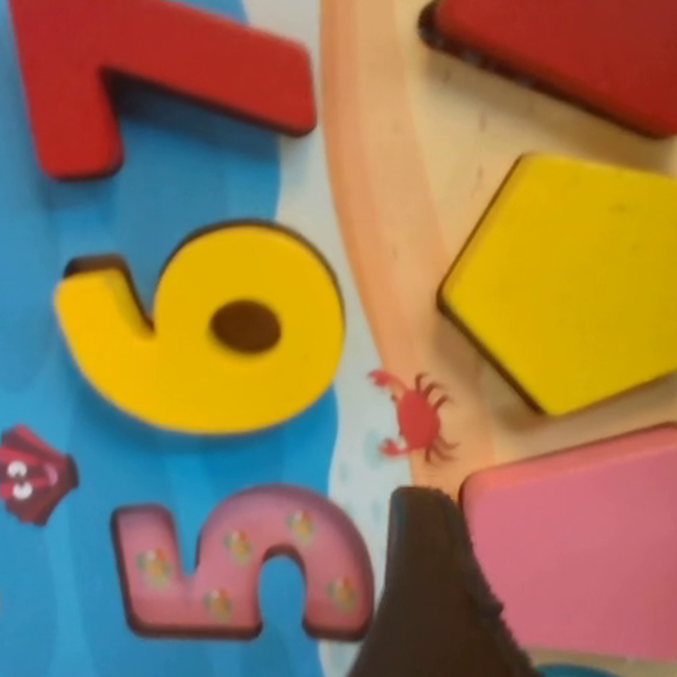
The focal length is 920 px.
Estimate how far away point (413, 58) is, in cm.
12.3
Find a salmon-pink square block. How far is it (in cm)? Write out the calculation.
Pixel: (595, 535)
Edge pixels: (587, 444), (590, 651)
Size in pixels = √((590 − 587)² + (651 − 444)²) = 207 px
True size ≈ 3.0 cm
Distance from the camera = focal length × true size ÷ size in pixels = 920 × 3.0 ÷ 207 = 13.3 cm
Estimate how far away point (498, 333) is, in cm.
12.5
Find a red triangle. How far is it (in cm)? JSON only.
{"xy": [617, 50], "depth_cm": 11.6}
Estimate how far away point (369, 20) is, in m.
0.122
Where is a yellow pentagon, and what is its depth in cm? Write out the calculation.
Pixel: (579, 284)
Edge pixels: (576, 161), (576, 409)
Size in pixels = 409 − 161 = 248 px
True size ≈ 3.3 cm
Distance from the camera = focal length × true size ÷ size in pixels = 920 × 3.3 ÷ 248 = 12.2 cm
